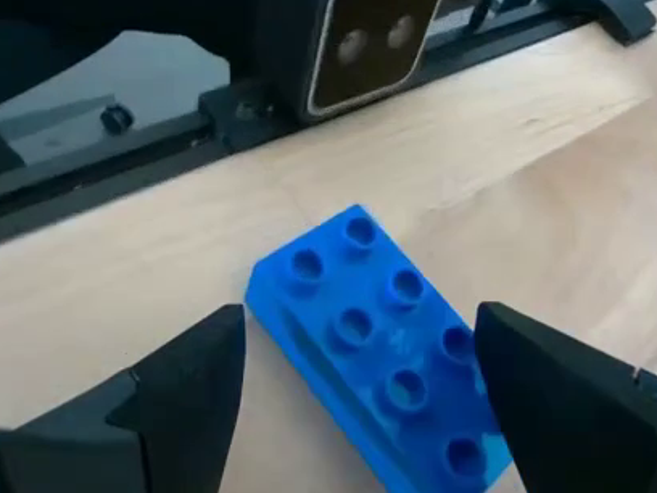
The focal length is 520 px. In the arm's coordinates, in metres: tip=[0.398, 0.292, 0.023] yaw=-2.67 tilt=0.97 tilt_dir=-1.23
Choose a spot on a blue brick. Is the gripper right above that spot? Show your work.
Blue brick: pixel (380, 363)
Spot straight below the gripper: (350, 339)
Offset right in the picture ≈ 0.008 m
Offset up in the picture ≈ -0.004 m
Picture right, in the arm's axes = (cos(yaw), sin(yaw)) = (cos(-2.67), sin(-2.67)) = (-0.891, -0.454)
Picture up, in the arm's axes = (-sin(yaw), cos(yaw)) = (0.454, -0.891)
Move = offset right * picture right + offset up * picture up = 0.008 * (-0.891, -0.454) + (-0.004) * (0.454, -0.891) = (-0.009, 0.000) m
Goal = tip + move = (0.398, 0.292) + (-0.009, 0.000) = (0.389, 0.292) m
Distance to move = sqrt((-0.009)^2 + 0.000^2) = 0.009 m
Lined up (within 0.02 m)? 0.009 < 0.02, so yes
